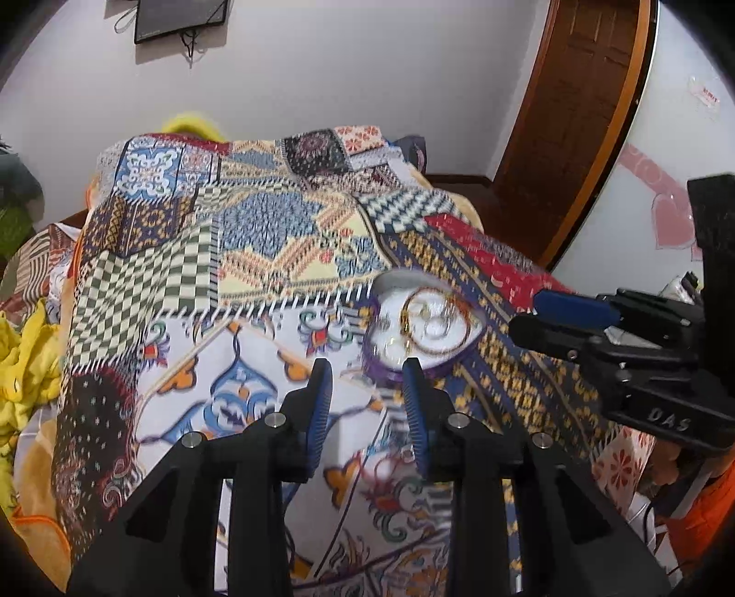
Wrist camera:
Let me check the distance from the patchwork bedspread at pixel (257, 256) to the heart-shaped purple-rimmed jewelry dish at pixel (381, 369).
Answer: I get 6.6 inches.
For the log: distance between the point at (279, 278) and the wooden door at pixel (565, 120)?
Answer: About 79.1 inches, straight-line.
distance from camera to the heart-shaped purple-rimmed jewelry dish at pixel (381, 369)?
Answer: It's about 7.7 inches away.
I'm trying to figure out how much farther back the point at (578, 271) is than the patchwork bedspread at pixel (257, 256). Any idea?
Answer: Close to 28.6 inches.
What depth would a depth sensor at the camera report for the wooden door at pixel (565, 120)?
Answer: Roughly 48.0 inches.
